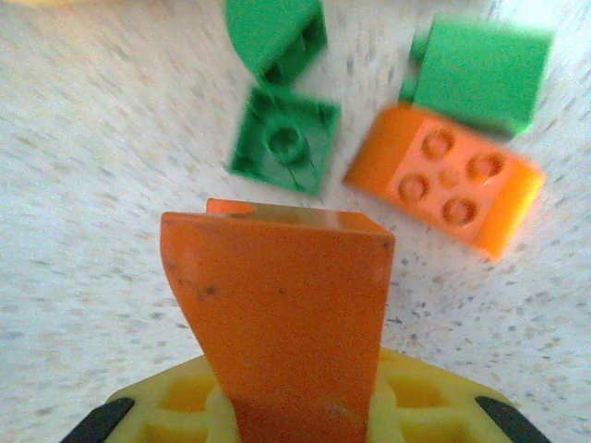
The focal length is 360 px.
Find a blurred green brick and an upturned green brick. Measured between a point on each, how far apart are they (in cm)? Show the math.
Blurred green brick: at (476, 75), depth ≈ 11.8 cm
Upturned green brick: at (283, 140), depth ≈ 12.1 cm
Offset across the image ≈ 6.7 cm
Depth offset = 12.1 - 11.8 = 0.3 cm
Total distance = sqrt(offset across the image^2 + depth offset^2) = sqrt(6.7^2 + 0.3^2) = 6.7 cm
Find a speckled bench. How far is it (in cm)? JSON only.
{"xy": [102, 213], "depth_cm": 15.5}
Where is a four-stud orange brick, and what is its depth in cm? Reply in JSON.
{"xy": [445, 177], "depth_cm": 11.5}
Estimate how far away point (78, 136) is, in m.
0.16
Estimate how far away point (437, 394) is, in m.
0.07
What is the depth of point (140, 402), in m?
0.06
